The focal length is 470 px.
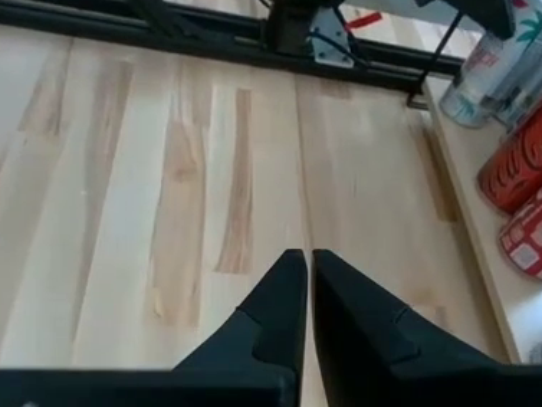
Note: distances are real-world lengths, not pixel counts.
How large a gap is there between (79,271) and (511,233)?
361 mm

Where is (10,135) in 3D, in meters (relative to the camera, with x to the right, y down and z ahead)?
(-0.237, -0.062, 0.423)

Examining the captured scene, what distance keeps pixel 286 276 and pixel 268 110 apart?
0.454 m

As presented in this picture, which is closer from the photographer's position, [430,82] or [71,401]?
[71,401]

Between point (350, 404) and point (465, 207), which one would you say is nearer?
point (350, 404)

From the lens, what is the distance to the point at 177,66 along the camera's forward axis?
535 millimetres

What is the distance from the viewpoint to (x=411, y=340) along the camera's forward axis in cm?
6.5

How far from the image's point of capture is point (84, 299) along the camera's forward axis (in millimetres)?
352

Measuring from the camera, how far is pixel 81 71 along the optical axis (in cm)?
49.3

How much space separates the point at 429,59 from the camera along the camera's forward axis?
24.18 inches

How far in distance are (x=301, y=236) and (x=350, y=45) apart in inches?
11.62

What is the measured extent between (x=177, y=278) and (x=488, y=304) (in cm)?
28.7

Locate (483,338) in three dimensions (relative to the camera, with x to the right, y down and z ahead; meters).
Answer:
(0.189, 0.119, 0.414)

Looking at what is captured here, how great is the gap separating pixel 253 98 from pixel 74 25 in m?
0.217

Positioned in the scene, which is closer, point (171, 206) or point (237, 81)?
point (171, 206)

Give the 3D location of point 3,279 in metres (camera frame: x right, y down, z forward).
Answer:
(-0.198, 0.056, 0.346)

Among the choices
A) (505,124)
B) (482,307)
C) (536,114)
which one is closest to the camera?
(536,114)

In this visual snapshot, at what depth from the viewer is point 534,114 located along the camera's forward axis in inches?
15.48

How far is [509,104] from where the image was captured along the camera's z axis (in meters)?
0.514

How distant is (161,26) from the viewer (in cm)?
52.2

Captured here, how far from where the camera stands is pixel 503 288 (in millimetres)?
396

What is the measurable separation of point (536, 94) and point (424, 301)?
256 mm

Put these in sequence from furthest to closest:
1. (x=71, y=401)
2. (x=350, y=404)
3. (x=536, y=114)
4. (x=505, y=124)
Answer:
1. (x=505, y=124)
2. (x=536, y=114)
3. (x=350, y=404)
4. (x=71, y=401)
